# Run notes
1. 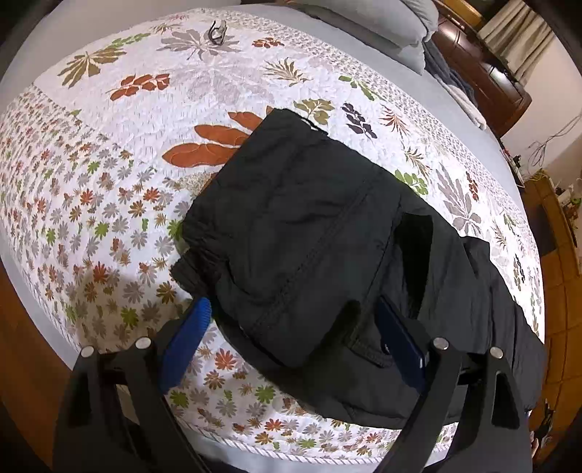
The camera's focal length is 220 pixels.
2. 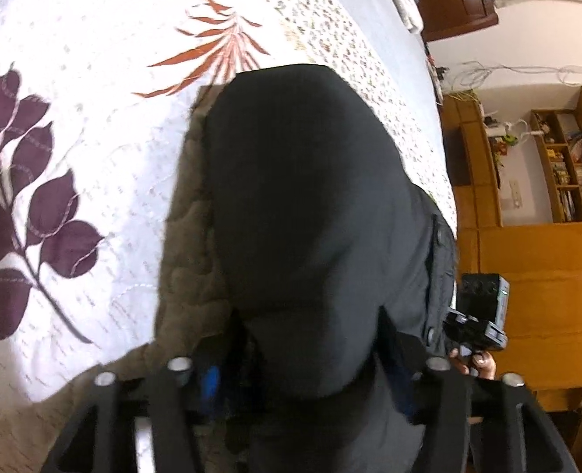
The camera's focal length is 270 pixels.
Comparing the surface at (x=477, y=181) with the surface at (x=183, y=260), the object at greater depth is the surface at (x=477, y=181).
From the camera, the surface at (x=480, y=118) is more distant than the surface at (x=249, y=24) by 147.2cm.
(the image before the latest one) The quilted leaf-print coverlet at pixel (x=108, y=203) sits 12.2cm from the camera.
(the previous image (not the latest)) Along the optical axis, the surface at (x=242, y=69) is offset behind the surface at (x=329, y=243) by 11.9cm.
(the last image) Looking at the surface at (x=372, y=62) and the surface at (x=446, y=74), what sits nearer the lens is the surface at (x=372, y=62).
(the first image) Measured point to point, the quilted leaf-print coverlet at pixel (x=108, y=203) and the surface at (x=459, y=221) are 46.3cm apart.
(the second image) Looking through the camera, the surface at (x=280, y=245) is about 9.7cm away.
